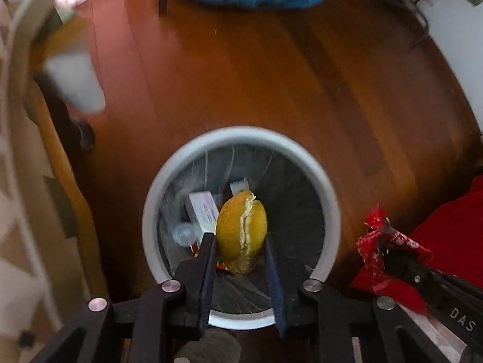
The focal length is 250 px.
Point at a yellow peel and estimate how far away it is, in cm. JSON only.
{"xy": [241, 225], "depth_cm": 10.8}
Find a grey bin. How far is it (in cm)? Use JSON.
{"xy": [328, 219], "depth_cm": 31.4}
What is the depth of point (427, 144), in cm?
78.5
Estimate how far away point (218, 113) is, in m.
0.60
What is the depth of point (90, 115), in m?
0.52
